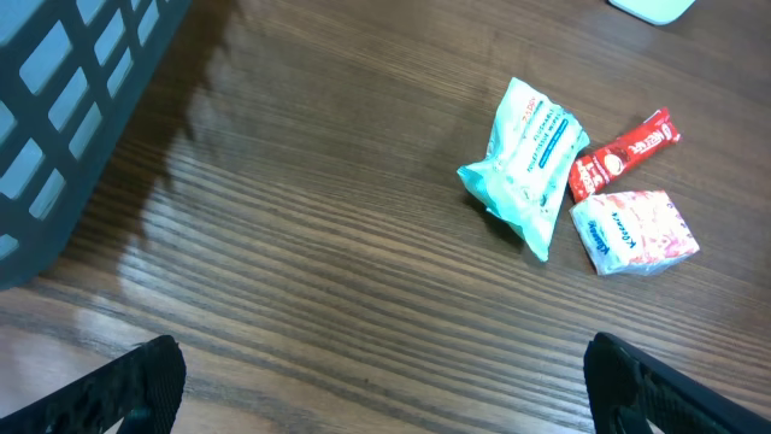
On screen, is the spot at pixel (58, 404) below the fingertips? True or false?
true

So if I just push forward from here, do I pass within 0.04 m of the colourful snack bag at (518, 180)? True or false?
false

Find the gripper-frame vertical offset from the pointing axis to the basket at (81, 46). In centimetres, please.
up 6.6 cm

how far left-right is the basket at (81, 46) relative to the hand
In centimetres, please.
left 11.9 cm

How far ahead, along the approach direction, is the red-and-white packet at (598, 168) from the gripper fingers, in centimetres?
roughly 22.4 cm

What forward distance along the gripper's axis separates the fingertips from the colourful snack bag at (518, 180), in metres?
roughly 0.172 m

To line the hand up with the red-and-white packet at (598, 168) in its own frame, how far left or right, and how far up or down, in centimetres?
right 16.8 cm, down 2.9 cm

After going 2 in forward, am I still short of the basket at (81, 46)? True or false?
true

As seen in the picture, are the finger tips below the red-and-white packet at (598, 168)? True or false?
true

